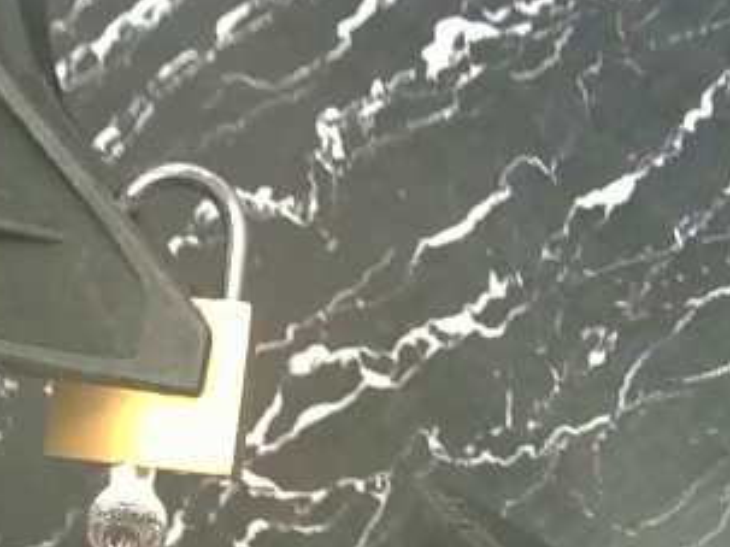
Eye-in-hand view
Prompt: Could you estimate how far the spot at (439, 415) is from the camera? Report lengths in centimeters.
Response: 48.7 centimeters

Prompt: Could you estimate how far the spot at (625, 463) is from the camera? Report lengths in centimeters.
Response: 46.4 centimeters

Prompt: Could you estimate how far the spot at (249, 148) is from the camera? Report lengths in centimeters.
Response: 57.6 centimeters

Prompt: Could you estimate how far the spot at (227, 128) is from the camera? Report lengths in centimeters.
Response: 58.6 centimeters

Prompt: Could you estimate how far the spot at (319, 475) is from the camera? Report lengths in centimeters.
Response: 48.2 centimeters

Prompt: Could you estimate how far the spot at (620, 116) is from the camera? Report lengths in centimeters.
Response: 54.6 centimeters

